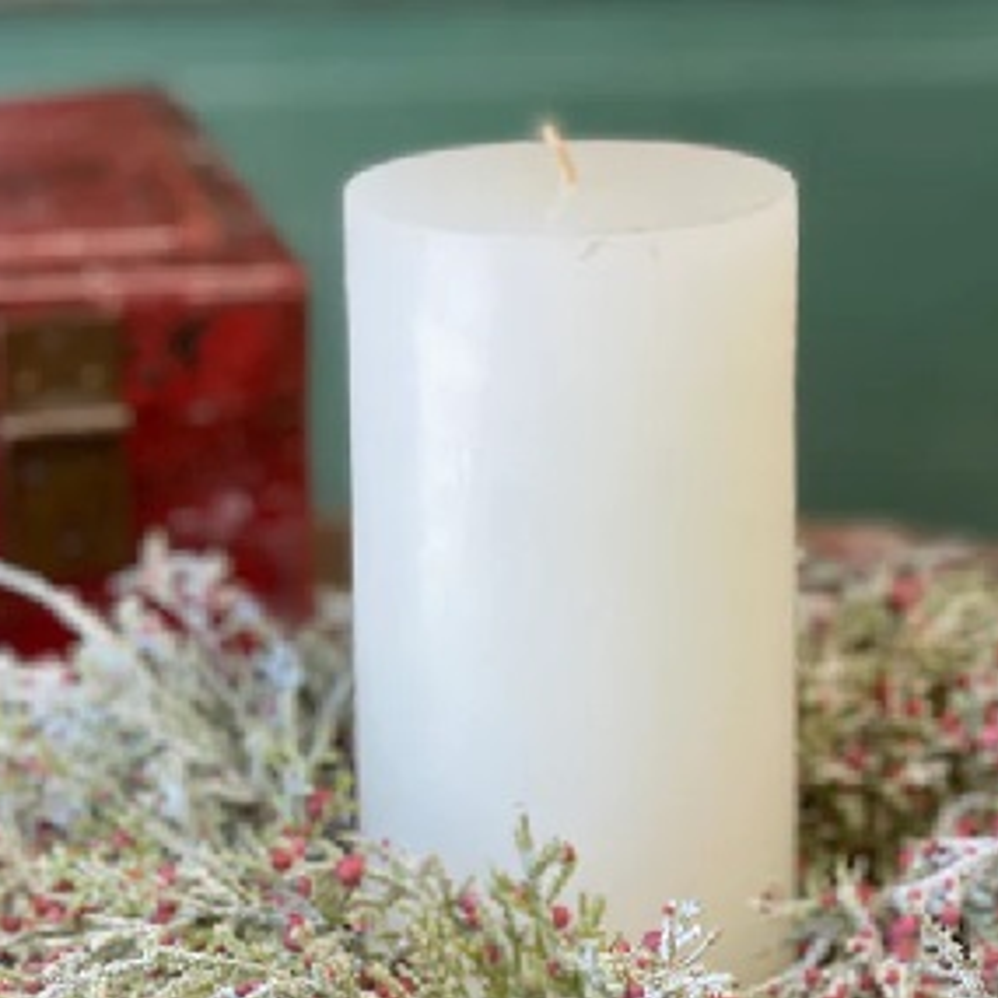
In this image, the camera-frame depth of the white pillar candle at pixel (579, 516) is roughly 0.657m.
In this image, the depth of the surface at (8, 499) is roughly 0.949m.
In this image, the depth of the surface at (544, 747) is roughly 0.672m.
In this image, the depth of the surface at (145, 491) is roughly 0.959m.
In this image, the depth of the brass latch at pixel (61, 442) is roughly 0.945m.
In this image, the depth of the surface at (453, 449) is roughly 0.659m.
